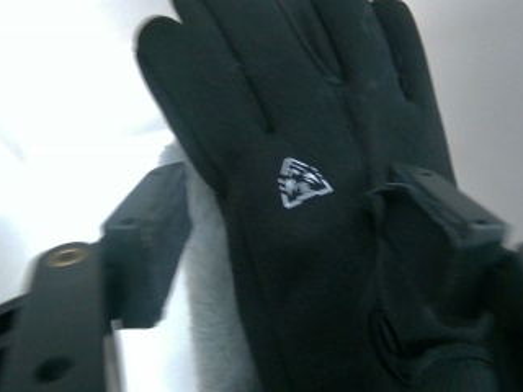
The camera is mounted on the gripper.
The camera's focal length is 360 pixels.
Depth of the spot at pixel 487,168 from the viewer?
Approx. 0.226 m
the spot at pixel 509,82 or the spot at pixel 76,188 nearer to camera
The spot at pixel 76,188
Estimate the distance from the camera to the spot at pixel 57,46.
Approx. 0.192 m
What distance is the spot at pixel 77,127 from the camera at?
Approx. 0.196 m
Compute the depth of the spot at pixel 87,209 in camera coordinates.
Approx. 0.188 m
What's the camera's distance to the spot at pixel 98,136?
Approx. 0.197 m
